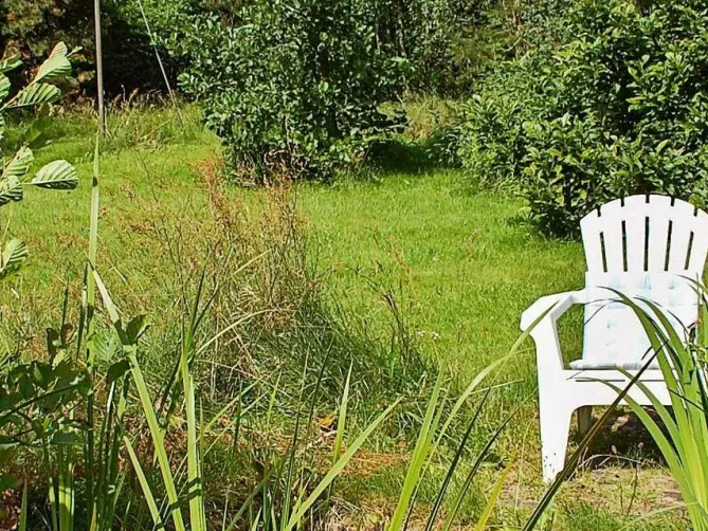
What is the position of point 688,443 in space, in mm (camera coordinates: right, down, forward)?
(707, 377, 2759)

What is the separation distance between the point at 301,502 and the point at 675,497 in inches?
89.0

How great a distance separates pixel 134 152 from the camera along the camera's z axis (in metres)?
13.5

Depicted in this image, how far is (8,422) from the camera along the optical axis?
7.38 ft

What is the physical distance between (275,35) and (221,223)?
7237mm

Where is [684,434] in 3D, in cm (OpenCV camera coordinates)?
(70, 36, 275)

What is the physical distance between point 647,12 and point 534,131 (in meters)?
1.92

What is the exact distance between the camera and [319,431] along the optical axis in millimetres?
4153

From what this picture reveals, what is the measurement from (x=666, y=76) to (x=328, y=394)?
16.5 ft

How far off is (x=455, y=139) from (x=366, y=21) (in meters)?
1.52

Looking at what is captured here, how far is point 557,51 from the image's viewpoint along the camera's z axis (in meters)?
9.38

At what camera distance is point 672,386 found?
266 cm

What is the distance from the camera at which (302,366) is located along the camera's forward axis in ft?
15.0

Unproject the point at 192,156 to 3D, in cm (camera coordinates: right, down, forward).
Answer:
(-158, -106, 1292)

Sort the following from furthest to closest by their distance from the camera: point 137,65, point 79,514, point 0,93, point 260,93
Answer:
1. point 137,65
2. point 260,93
3. point 79,514
4. point 0,93

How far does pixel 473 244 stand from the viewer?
8.76 metres

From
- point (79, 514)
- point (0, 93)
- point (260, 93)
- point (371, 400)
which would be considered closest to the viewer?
point (0, 93)

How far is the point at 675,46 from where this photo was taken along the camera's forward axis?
29.2 ft

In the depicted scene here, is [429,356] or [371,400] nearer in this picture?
[371,400]

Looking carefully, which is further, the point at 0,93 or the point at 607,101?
the point at 607,101

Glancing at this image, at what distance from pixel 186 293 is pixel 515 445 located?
1263 millimetres

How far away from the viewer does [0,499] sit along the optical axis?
10.7 ft
